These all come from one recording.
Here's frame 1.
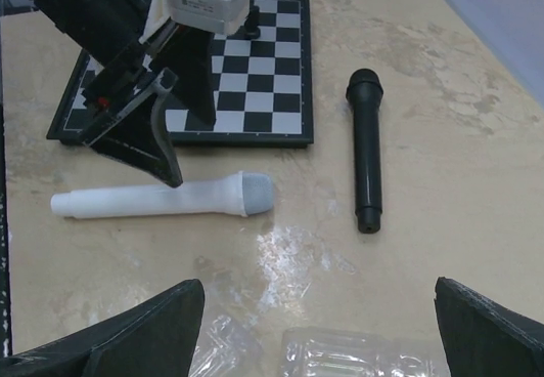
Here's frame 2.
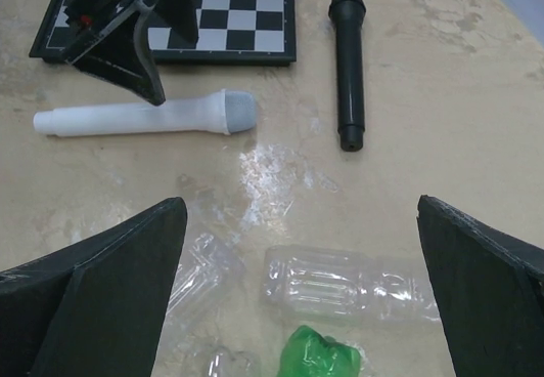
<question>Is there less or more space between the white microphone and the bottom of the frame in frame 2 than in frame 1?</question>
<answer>more</answer>
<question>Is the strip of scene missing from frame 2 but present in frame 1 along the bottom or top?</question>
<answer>top</answer>
